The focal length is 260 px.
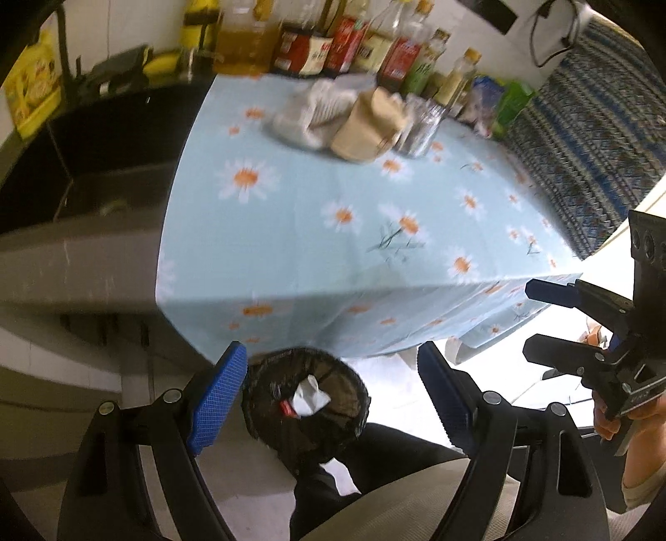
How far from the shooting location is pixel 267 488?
0.716 m

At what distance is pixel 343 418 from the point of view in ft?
1.668

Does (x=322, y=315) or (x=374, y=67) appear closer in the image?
(x=322, y=315)

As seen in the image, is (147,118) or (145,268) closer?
(145,268)

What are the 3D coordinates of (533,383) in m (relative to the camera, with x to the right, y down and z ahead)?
(1.388, 0.733, 1.288)

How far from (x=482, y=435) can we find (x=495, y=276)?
27.8 cm

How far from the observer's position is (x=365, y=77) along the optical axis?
293 mm

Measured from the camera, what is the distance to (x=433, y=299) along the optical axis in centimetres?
28.0

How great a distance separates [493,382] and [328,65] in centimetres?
162.1

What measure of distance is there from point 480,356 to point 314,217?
1404 millimetres

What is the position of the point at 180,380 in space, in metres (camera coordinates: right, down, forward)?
(-0.593, 0.395, 0.803)

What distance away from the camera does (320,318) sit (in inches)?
10.82

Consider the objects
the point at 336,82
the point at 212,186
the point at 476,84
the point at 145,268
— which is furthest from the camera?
the point at 476,84

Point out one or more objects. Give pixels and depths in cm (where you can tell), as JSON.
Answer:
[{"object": "table", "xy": [312, 258], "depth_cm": 21.1}, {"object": "crumpled brown paper bag", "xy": [371, 125], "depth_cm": 23.7}, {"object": "black bag", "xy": [333, 425], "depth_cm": 50.9}, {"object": "dark sink", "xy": [104, 167]}, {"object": "crushed clear container", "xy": [421, 129]}]

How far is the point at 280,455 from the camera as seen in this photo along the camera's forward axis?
39.2cm

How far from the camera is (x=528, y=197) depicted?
0.465 meters

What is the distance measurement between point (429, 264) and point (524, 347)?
0.478 feet

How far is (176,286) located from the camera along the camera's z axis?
0.541 ft
